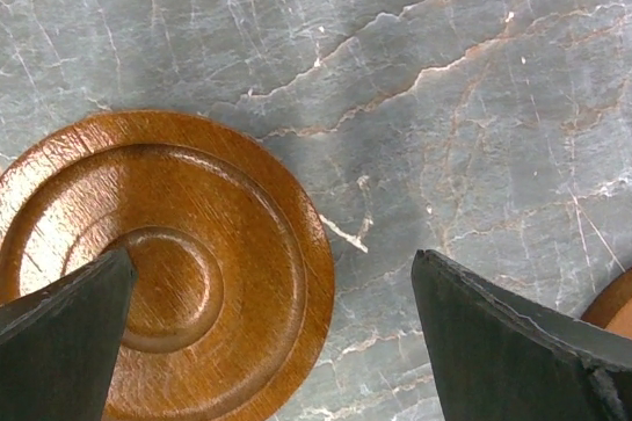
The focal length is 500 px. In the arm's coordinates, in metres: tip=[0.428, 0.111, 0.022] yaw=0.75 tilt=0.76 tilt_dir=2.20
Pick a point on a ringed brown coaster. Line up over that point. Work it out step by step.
Ringed brown coaster: pixel (150, 181)
Where the gripper would land: (269, 256)
Offset right in the image ~ -0.035 m
Offset up in the image ~ 0.023 m
Image right, in the arm's axes = (cos(yaw), sin(yaw)) = (cos(0.75), sin(0.75)) = (0.732, 0.682)
Image up, in the arm's axes = (-sin(yaw), cos(yaw)) = (-0.682, 0.732)
Move = offset right * image right + offset up * image up = -0.035 * (0.732, 0.682) + 0.023 * (-0.682, 0.732) = (-0.041, -0.007) m
New position = tip + move = (0.428, 0.111) + (-0.041, -0.007) = (0.387, 0.104) m
Length of the move = sqrt((-0.041)**2 + (-0.007)**2) = 0.042 m
Already lined up (within 0.02 m)? 0.042 >= 0.02, so no
